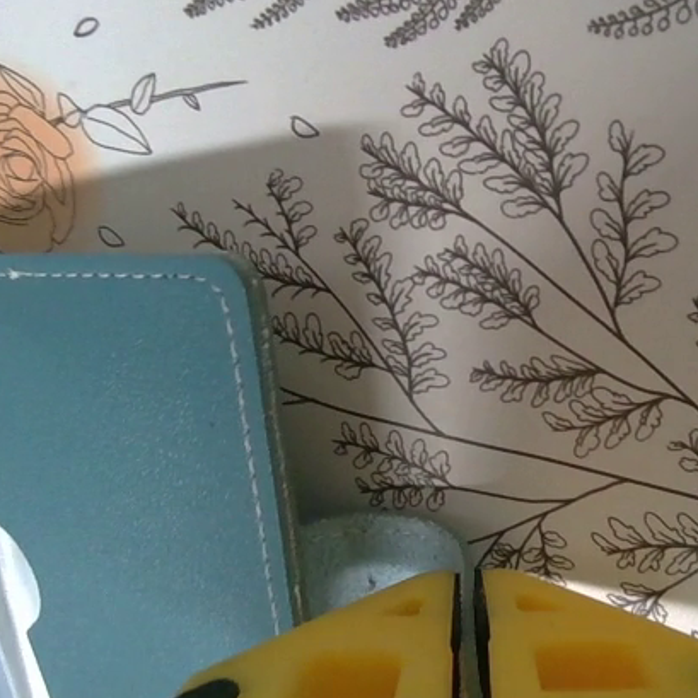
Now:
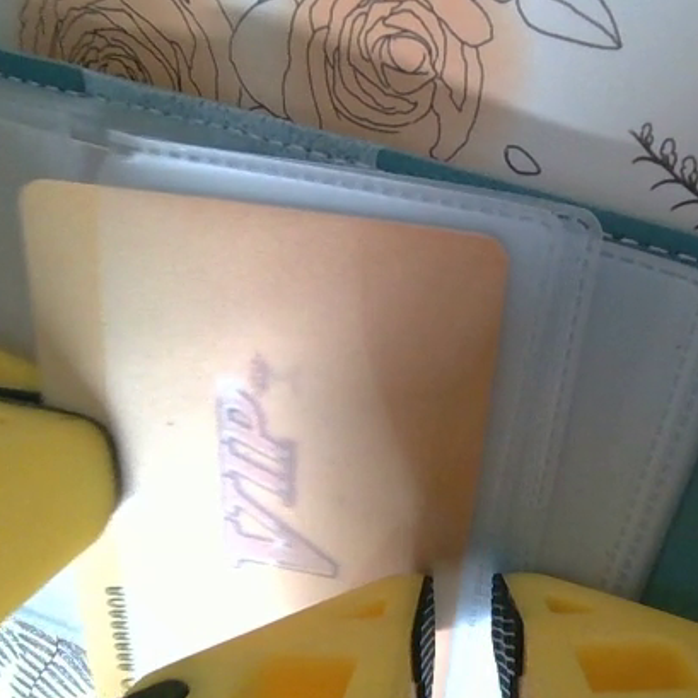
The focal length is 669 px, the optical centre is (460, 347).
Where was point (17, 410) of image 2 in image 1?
out of view
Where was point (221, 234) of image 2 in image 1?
out of view
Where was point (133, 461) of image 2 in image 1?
out of view
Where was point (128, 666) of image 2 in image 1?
out of view
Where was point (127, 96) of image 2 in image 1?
out of view
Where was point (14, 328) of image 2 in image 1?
out of view
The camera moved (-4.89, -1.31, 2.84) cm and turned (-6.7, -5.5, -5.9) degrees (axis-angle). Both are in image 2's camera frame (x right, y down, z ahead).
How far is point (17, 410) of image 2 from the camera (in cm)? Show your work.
Match in image 1: out of view, so can't triangulate
Depth ≈ 8.0 cm
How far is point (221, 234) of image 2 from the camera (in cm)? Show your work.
Match in image 1: out of view, so can't triangulate
Depth ≈ 7.4 cm
